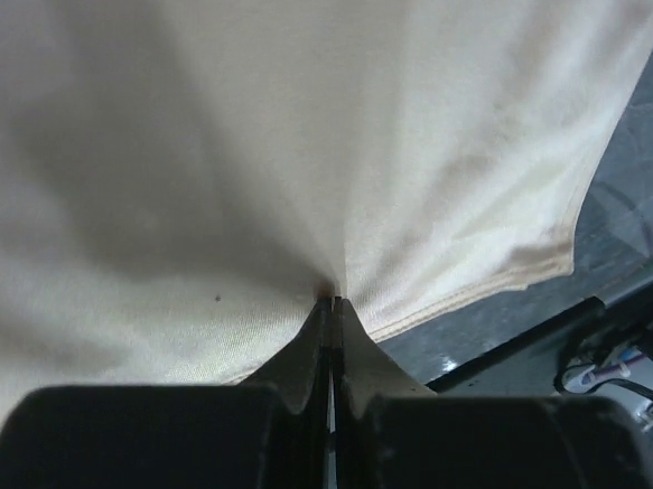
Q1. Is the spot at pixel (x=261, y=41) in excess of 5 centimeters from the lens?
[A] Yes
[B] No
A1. A

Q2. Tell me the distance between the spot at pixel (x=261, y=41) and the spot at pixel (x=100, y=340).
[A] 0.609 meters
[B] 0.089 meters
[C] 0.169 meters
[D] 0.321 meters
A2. B

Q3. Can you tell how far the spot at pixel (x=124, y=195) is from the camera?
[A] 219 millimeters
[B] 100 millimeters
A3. B

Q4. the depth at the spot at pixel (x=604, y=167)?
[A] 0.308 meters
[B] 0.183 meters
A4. B

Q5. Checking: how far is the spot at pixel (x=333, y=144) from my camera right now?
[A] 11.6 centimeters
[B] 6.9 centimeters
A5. A

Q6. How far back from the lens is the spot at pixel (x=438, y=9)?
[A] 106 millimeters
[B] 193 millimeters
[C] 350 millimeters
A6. A

